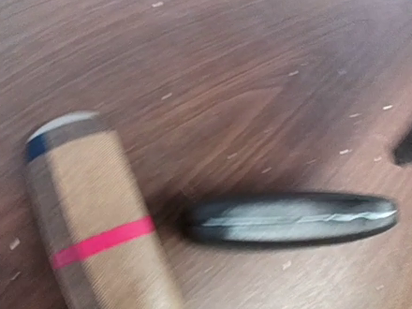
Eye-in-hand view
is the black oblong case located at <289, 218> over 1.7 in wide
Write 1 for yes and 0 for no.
0
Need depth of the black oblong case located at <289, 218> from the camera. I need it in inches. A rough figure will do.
I'd estimate 7 in.
